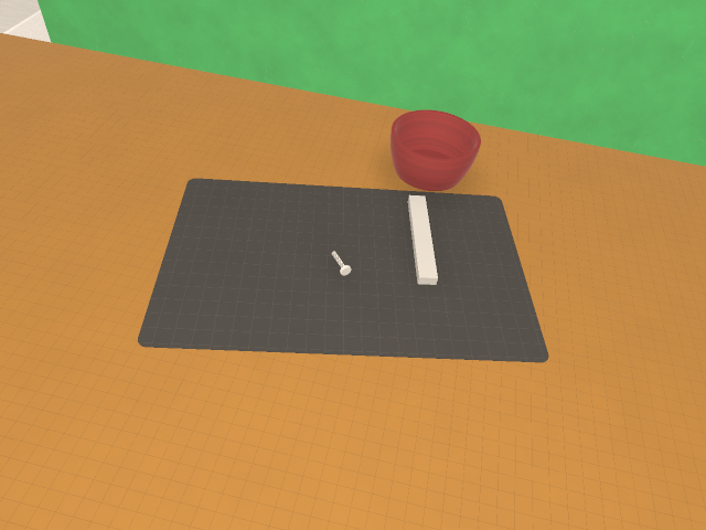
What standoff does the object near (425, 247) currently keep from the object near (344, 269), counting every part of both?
3 inches.
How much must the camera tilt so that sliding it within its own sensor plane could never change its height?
44°.
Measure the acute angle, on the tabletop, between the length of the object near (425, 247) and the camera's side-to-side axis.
90°.
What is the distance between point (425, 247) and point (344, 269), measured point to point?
4 inches.
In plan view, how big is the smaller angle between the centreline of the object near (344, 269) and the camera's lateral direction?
62°.
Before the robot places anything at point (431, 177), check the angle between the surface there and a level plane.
78°.
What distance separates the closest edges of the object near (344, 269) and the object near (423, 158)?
6 inches.
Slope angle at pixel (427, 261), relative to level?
0°.
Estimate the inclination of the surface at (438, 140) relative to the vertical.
17°.
